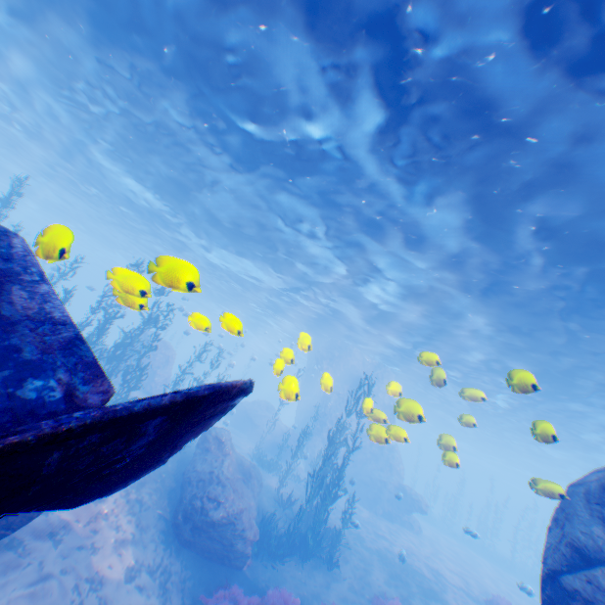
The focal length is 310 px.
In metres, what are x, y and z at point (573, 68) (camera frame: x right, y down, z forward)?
(5.60, -4.86, 6.36)

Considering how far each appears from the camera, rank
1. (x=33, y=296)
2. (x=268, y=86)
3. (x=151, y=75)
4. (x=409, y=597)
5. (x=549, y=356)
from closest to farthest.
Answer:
1. (x=33, y=296)
2. (x=268, y=86)
3. (x=151, y=75)
4. (x=409, y=597)
5. (x=549, y=356)

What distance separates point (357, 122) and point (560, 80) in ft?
16.5

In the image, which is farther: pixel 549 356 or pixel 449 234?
pixel 549 356

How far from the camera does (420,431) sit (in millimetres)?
70266

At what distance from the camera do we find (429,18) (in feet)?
22.1

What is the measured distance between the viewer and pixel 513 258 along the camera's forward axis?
11.8 metres

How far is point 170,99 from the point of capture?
41.9ft

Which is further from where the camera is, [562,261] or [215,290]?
[215,290]

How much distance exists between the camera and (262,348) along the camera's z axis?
68978mm

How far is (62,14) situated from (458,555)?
4175 cm

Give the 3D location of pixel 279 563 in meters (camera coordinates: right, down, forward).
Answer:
(-0.96, 10.96, 13.33)

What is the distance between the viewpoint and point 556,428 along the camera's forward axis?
2648 centimetres

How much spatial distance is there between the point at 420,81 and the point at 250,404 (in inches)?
1170

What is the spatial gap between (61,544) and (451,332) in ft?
64.9

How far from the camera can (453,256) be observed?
13272 millimetres

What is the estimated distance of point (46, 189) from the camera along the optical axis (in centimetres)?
3464

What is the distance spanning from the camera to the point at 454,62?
721 centimetres

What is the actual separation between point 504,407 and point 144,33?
34.7m

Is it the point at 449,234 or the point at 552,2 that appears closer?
the point at 552,2

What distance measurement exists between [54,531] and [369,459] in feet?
91.6

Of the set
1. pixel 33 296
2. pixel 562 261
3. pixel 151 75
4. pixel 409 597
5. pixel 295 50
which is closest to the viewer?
pixel 33 296

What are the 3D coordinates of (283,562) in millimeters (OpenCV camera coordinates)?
(-787, 10784, 13171)
